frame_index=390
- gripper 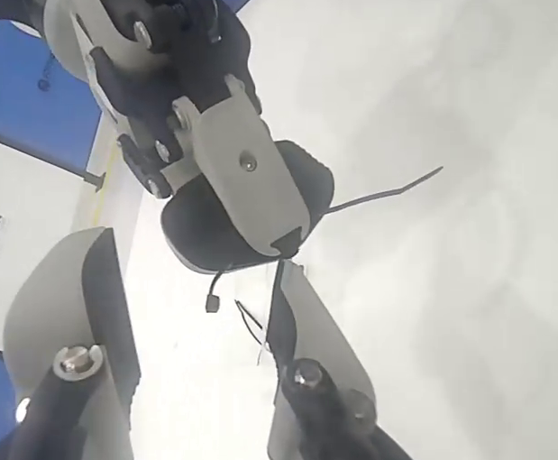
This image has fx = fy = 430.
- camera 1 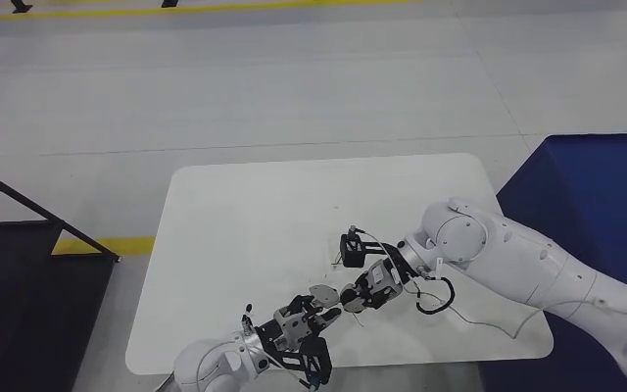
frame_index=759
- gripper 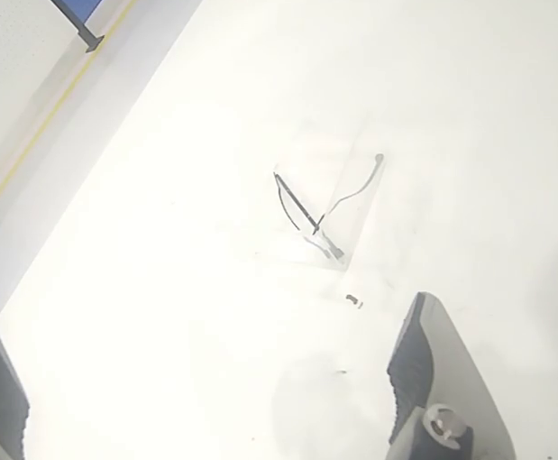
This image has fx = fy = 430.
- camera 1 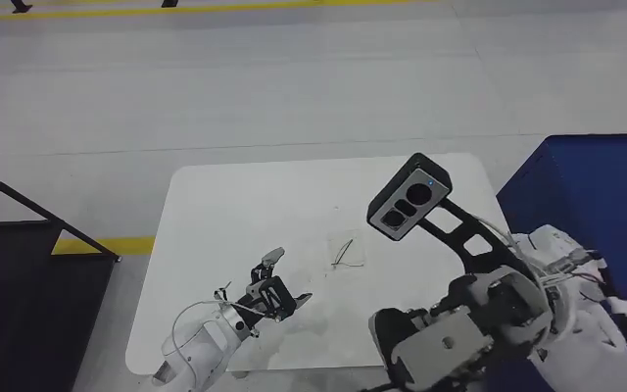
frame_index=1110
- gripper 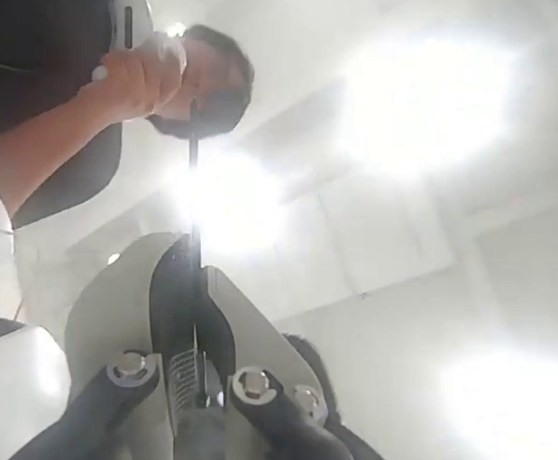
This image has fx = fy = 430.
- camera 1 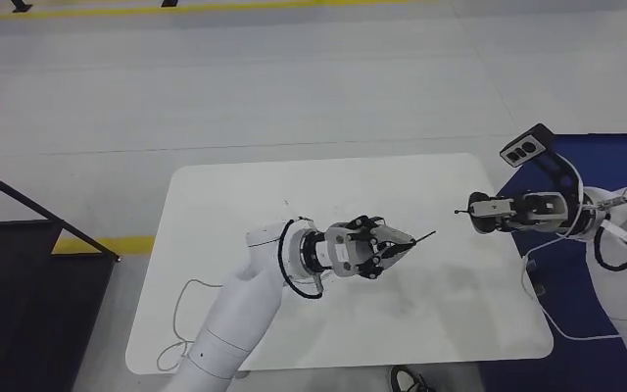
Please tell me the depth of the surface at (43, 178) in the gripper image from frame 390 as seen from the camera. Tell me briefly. Looks like 3035 millimeters.
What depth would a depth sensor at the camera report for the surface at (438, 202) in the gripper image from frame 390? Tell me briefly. Close to 296 millimeters.
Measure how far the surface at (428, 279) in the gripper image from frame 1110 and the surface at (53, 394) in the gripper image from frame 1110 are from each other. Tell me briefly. roughly 4114 millimeters
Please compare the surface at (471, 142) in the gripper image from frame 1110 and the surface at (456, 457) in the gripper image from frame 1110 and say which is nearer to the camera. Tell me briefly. The surface at (456, 457) in the gripper image from frame 1110, it seems.
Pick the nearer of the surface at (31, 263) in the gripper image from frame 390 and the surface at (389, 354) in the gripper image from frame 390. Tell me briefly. The surface at (389, 354) in the gripper image from frame 390 is the nearer one.
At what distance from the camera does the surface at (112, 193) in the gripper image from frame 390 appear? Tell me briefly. I'd estimate 3059 millimeters.
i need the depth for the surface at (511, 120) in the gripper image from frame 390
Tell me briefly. It's about 281 millimeters away.
